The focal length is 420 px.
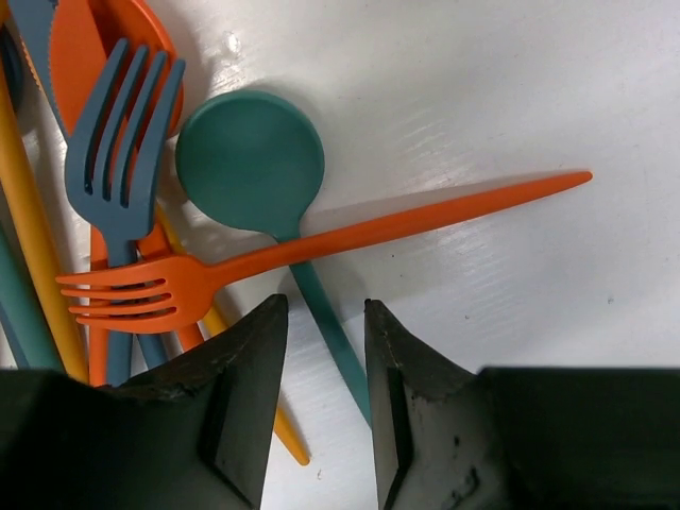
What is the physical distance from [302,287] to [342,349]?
0.031 meters

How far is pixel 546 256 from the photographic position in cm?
15.6

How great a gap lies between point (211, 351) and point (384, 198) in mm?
76

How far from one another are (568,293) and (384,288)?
0.075 m

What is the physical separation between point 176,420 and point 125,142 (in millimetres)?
72

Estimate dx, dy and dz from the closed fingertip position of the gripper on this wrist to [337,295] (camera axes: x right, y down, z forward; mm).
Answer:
(5, -3, 4)

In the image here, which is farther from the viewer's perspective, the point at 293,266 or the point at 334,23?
the point at 293,266

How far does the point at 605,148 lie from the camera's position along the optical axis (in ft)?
0.464

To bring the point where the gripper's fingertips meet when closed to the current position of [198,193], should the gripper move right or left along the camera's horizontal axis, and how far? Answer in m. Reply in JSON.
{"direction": "left", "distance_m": 0.035}

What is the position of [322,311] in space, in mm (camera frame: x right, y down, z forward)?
(-6, 19, 152)

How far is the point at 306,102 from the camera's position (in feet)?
0.411

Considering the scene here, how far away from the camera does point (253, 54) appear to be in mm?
119

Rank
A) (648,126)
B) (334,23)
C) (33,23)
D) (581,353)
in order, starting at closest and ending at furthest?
(33,23) → (334,23) → (648,126) → (581,353)

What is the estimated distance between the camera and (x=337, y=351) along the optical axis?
0.160 m

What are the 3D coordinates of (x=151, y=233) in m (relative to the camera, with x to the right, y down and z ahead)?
(-0.054, -0.007, 0.119)

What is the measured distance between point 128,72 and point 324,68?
5.3 centimetres

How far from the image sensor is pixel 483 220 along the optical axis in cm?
14.7

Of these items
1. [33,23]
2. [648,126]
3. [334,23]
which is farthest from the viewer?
[648,126]

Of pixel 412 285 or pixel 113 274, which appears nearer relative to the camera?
pixel 113 274

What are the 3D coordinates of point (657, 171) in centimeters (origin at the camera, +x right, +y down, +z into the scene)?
(11.3, -3.1, 14.7)

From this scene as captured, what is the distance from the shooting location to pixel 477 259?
153 mm

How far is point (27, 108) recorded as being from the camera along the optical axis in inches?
4.53

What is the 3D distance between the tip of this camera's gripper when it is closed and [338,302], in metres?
0.007

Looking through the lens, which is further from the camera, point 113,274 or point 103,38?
point 113,274

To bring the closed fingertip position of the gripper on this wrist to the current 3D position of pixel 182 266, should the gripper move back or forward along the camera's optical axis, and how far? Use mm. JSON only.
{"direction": "back", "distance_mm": 28}

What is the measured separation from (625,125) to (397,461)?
0.458ft

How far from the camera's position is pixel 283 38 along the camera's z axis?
0.118m
